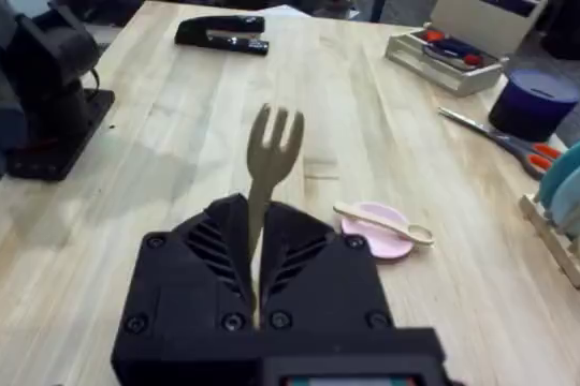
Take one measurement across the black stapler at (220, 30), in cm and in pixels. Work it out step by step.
Actual span ≈ 14.4 cm
Endpoints: (180, 25), (255, 35)
Span in pixels = sqrt((255 - 180)^2 + (35 - 25)^2) = 76 px
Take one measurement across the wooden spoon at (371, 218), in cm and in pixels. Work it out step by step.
Actual span ≈ 11.1 cm
Endpoints: (334, 206), (433, 239)
Span in pixels = sqrt((433 - 334)^2 + (239 - 206)^2) = 104 px
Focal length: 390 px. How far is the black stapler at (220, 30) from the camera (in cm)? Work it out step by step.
Depth = focal length * actual span / span in pixels = 390 * 14.4 / 76 = 73.9 cm
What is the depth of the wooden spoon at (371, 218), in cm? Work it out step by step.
Depth = focal length * actual span / span in pixels = 390 * 11.1 / 104 = 41.6 cm
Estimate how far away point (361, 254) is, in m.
0.148
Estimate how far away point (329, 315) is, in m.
0.123
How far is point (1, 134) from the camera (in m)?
1.377
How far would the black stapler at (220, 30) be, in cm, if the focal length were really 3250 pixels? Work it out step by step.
Depth = focal length * actual span / span in pixels = 3250 * 14.4 / 76 = 615.8 cm
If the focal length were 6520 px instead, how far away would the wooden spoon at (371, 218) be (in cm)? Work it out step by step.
Depth = focal length * actual span / span in pixels = 6520 * 11.1 / 104 = 695.9 cm
